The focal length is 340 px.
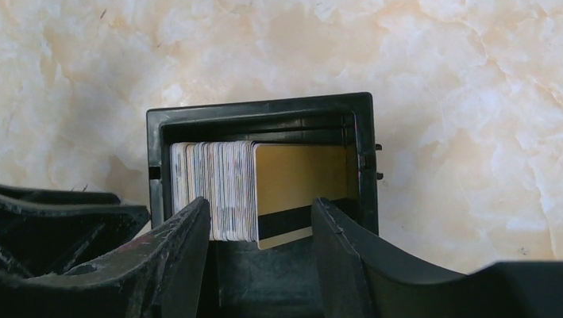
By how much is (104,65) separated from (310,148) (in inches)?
7.32

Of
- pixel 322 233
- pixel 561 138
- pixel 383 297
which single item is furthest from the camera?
pixel 561 138

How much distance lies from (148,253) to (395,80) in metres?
0.210

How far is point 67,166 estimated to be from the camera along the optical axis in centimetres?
27.5

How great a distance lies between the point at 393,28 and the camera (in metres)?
0.243

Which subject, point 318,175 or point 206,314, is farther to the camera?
point 206,314

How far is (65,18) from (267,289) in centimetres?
27.1

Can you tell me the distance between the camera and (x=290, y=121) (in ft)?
0.610

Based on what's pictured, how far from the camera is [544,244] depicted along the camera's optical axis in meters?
0.233

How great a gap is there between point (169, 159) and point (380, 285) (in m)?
0.148

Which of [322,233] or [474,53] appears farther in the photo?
[474,53]

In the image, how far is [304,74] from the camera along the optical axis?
0.251 meters

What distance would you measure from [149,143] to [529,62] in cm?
24.9

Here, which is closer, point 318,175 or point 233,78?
point 318,175

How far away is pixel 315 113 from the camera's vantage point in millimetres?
177

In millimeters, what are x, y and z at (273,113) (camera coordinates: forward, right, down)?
(176, -4, -23)

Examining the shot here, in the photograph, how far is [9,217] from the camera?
161mm

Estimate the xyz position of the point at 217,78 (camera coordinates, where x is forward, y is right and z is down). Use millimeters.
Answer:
(259, -49, -61)

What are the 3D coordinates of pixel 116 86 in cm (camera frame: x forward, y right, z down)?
(26.9, -13.2, -5.8)

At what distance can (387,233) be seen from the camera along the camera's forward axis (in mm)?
245

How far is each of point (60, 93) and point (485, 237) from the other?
1.119ft

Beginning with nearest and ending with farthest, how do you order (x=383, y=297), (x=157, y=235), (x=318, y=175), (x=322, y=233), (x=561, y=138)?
(x=383, y=297) → (x=157, y=235) → (x=322, y=233) → (x=318, y=175) → (x=561, y=138)

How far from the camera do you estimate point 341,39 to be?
24.7 cm
